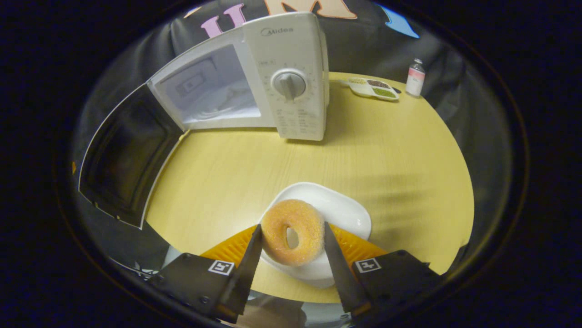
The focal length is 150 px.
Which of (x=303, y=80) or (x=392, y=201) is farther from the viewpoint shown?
(x=392, y=201)

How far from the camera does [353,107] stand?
30.1cm

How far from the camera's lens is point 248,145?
28.5 cm

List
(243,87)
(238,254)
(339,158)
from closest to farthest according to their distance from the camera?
1. (238,254)
2. (339,158)
3. (243,87)

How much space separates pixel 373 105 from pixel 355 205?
0.291m

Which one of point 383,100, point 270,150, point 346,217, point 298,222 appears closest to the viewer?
point 298,222

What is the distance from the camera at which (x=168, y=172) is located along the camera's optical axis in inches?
11.47

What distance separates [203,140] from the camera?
12.89 inches

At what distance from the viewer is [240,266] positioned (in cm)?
6.9

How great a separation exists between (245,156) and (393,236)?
29.5 cm

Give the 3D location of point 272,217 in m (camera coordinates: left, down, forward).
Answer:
(0.019, 0.057, 0.137)

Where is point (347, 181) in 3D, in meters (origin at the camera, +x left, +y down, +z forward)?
(-0.083, 0.023, 0.206)

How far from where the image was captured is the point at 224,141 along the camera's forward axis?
0.307 meters

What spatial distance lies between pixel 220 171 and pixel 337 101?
0.331 metres

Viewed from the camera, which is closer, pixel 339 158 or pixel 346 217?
pixel 346 217

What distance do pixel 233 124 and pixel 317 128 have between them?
19.2 cm

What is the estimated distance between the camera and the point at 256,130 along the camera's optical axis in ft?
1.004

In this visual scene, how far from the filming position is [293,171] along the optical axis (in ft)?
0.763

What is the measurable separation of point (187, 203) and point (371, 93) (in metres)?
0.546

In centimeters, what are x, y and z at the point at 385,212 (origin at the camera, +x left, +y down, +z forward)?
(-13.3, 7.2, 16.5)

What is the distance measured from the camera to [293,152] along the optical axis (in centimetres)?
25.5

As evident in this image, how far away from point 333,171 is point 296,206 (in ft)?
0.345

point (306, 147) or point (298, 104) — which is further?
point (306, 147)
